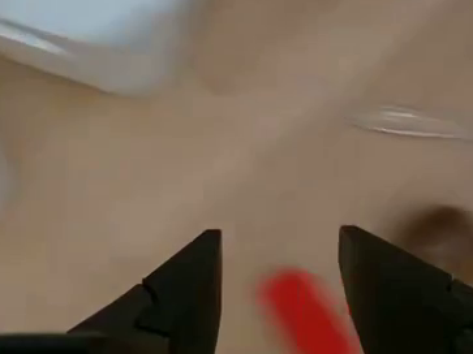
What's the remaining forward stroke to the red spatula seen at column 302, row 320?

3.5 inches

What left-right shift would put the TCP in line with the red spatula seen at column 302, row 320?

1.0 inches to the right

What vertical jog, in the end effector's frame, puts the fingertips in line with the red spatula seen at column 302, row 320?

3.9 inches down

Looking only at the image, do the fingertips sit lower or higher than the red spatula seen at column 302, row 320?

higher

